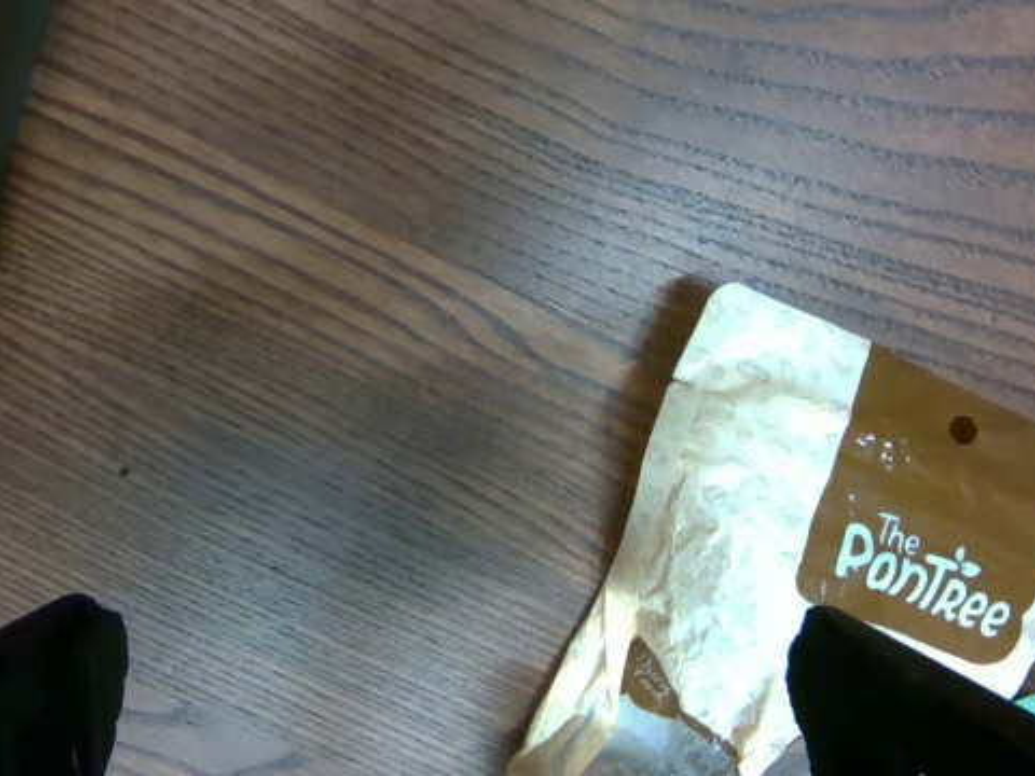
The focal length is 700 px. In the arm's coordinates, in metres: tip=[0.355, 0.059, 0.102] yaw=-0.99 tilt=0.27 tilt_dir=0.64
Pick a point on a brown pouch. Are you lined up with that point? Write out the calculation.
Brown pouch: pixel (850, 488)
Spot straight below the gripper: (452, 436)
Offset right in the image ≈ 0.099 m
Offset up in the image ≈ -0.004 m
Image right, in the arm's axes = (cos(yaw), sin(yaw)) = (cos(-0.99), sin(-0.99)) = (0.549, -0.836)
Image up, in the arm's axes = (-sin(yaw), cos(yaw)) = (0.836, 0.549)
Move = offset right × image right + offset up × image up = 0.099 × (0.549, -0.836) + (-0.004) × (0.836, 0.549) = (0.051, -0.085) m
Goal = tip + move = (0.355, 0.059) + (0.051, -0.085) = (0.406, -0.026) m
Distance to move = √(0.051² + (-0.085)²) = 0.099 m
Lined up (within 0.02 m)? 0.099 ≥ 0.02, so no
